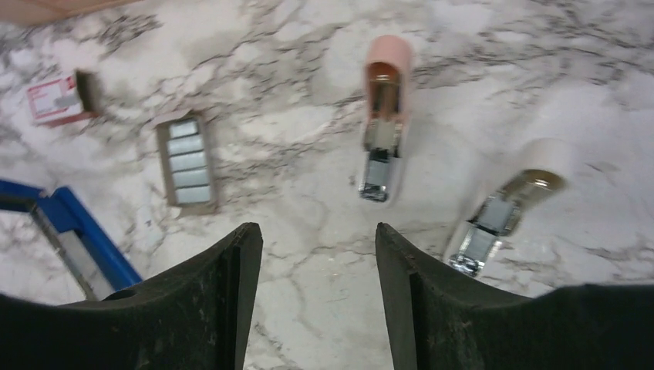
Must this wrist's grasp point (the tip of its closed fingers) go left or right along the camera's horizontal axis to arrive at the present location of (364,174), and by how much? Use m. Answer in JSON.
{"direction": "right", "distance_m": 0.030}

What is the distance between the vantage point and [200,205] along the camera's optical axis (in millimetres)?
274

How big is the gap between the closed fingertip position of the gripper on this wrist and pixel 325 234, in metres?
0.101

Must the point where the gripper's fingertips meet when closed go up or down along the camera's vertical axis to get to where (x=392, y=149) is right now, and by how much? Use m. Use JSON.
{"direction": "up", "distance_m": 0.042}

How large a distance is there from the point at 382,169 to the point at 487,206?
65 mm

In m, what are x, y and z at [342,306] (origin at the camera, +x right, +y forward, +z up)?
(0.010, 0.253, -0.091)

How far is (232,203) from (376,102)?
148mm

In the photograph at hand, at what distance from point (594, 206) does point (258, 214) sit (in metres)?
0.223

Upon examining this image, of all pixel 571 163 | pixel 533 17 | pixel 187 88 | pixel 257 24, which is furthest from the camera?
pixel 187 88

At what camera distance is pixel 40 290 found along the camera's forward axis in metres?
0.362

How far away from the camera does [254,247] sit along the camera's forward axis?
0.434 ft

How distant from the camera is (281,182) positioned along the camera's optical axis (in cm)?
25.4

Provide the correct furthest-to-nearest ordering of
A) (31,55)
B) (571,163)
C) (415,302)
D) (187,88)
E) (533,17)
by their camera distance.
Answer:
1. (31,55)
2. (187,88)
3. (533,17)
4. (571,163)
5. (415,302)

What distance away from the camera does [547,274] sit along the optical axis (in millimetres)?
207

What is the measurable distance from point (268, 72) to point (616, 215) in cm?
23.9

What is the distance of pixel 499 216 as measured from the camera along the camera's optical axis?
0.191 meters

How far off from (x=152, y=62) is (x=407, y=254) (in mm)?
273

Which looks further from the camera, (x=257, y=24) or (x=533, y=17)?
(x=257, y=24)

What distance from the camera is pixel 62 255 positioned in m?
0.297

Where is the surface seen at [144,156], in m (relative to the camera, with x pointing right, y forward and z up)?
(-0.161, 0.291, 0.027)

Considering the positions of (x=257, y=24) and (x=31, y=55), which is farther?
(x=31, y=55)

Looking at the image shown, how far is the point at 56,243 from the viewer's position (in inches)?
11.71

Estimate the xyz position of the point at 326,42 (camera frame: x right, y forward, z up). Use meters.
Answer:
(-0.002, 0.228, 0.099)

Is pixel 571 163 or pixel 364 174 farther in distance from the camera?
pixel 364 174

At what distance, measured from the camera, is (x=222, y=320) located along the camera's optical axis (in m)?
0.095

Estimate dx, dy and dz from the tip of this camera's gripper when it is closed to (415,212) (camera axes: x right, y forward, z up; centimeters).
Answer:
(6.4, 7.7, 0.2)

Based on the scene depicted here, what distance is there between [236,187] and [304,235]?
0.067m
